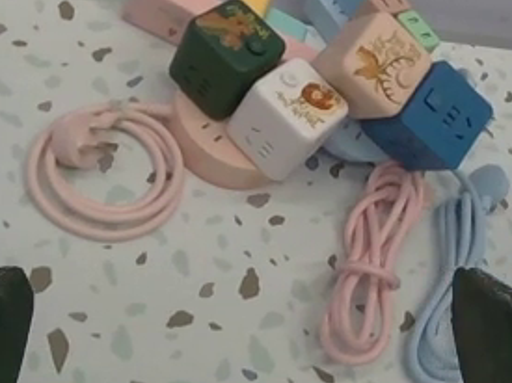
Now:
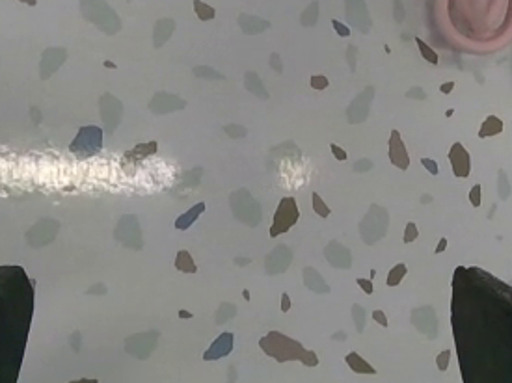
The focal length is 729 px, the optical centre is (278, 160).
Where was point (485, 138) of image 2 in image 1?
out of view
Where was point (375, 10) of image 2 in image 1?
[275, 352]
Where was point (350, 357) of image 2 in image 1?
out of view
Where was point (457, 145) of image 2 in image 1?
out of view
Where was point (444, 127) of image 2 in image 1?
out of view
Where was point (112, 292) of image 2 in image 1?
out of view
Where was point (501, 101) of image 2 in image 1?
out of view
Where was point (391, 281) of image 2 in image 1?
out of view
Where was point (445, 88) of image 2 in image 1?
out of view
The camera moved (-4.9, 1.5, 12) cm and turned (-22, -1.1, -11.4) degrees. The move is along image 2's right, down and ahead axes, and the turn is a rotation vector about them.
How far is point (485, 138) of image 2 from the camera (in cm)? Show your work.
In image 1: out of view, so can't triangulate
Estimated depth: about 40.0 cm
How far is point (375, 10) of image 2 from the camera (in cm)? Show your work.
In image 1: (275, 352)
Lens distortion: small
With the camera's turn undone = (275, 352) rotated by (22, 1.1, 11.4) degrees = (280, 66)
Shift in x = 280 - 375 = -95 px
Pixels from centre = 280 - 278 = 2 px
Depth = (focal length * move right - pixels from centre * move ahead) / shift = (729 * (-4.9) - 2 * 12) / (-95) = (-3572.1 - 24) / (-95) = -3596.1 / (-95) = 37.9 cm
